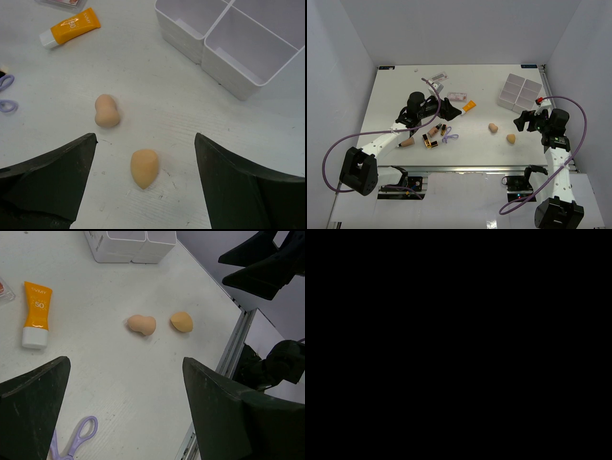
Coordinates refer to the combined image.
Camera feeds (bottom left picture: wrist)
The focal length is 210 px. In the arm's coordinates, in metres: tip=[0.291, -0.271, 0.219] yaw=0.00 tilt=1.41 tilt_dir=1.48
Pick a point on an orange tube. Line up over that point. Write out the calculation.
Orange tube: pixel (36, 314)
Spot straight below the gripper: (65, 407)
Gap right in the picture ≈ -0.069 m
Gap up in the picture ≈ 0.125 m
Picture right, in the arm's axes = (cos(yaw), sin(yaw)) = (cos(0.00), sin(0.00)) = (1.000, 0.000)
Picture up, in the arm's axes = (-sin(yaw), cos(yaw)) = (0.000, 1.000)
Move = gap right × picture right + gap up × picture up = -0.069 × (1.000, 0.000) + 0.125 × (0.000, 1.000) = (-0.069, 0.125) m
New position = tip + move = (0.291, -0.271) + (-0.069, 0.125) = (0.222, -0.146) m
Length of the move = √((-0.069)² + 0.125²) = 0.143 m
Lined up already (within 0.02 m)? 0.143 ≥ 0.02, so no
